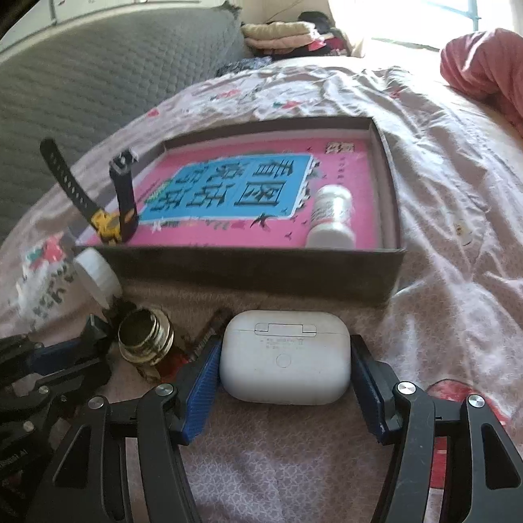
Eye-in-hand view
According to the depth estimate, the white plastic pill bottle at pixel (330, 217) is 0.13 metres from the camera.
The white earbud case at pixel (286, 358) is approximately 0.06 metres in width.
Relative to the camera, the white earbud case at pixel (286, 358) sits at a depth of 0.10 metres.
